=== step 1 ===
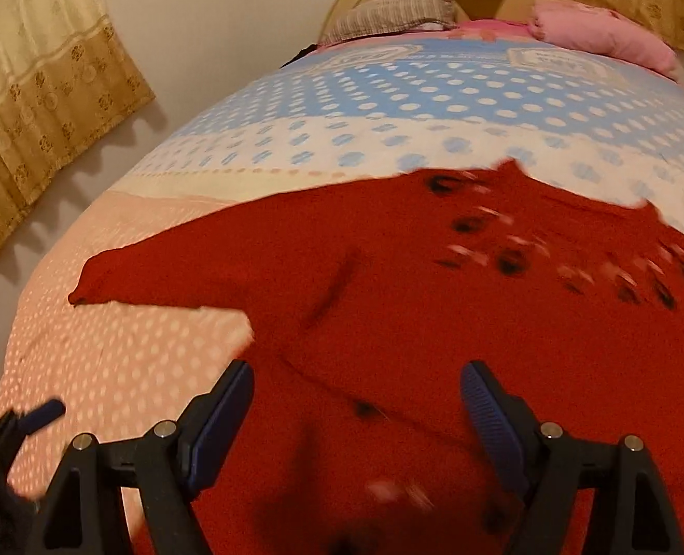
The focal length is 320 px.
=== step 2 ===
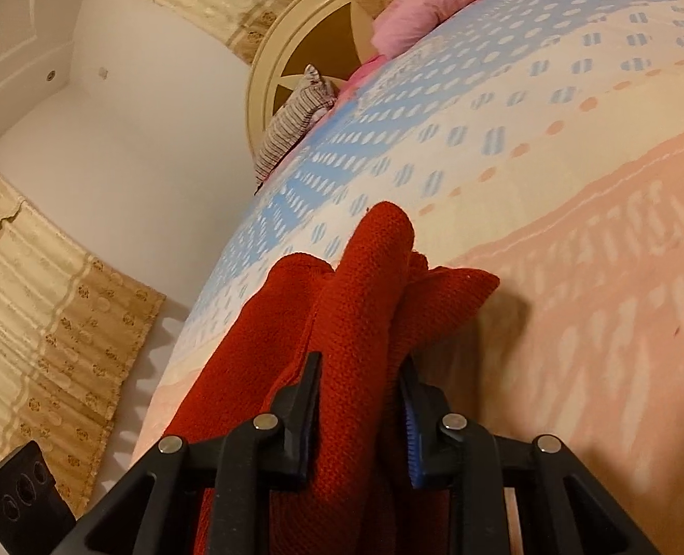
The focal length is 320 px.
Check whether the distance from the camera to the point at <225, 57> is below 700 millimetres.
no
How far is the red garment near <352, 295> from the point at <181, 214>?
The real-world distance between the red garment near <352, 295> and the point at <181, 214> is approximately 2368 millimetres.
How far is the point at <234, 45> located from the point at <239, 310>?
The estimated distance from the point at <239, 310> to the point at <234, 45> is 1679 millimetres.
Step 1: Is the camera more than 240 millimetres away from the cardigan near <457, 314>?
no
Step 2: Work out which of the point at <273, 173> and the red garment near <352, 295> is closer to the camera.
In the comparison between the point at <273, 173> and the red garment near <352, 295>, the closer to the camera is the red garment near <352, 295>.
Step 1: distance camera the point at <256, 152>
The estimated depth of the point at <256, 152> from the camera is 442 millimetres.
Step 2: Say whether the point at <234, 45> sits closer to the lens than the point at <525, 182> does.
no
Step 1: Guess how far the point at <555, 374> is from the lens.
In camera coordinates, the point at <555, 374> has a depth of 141 millimetres.
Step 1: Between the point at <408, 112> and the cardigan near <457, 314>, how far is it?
The segment joining the cardigan near <457, 314> and the point at <408, 112> has a length of 351 millimetres.
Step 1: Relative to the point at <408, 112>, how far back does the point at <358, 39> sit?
The difference in camera distance, the point at <358, 39> minus the point at <408, 112>, is 732 millimetres.
